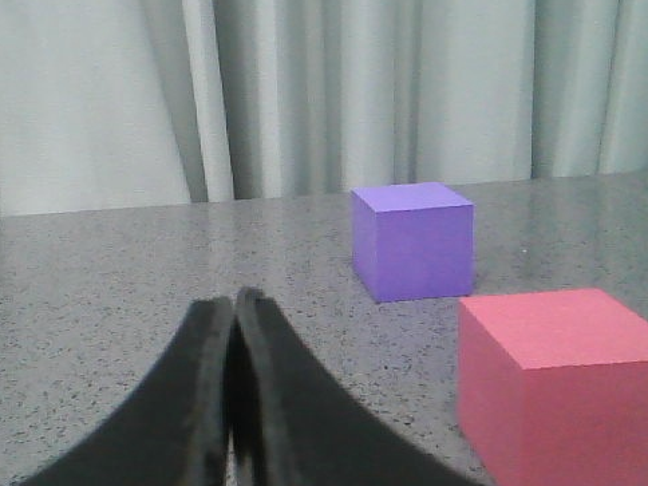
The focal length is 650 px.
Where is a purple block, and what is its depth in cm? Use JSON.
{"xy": [413, 229], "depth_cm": 40.2}
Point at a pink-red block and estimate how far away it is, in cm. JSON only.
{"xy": [558, 366], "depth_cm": 22.0}
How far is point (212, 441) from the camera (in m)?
0.08
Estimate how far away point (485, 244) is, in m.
0.51
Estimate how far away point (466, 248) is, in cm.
40.8
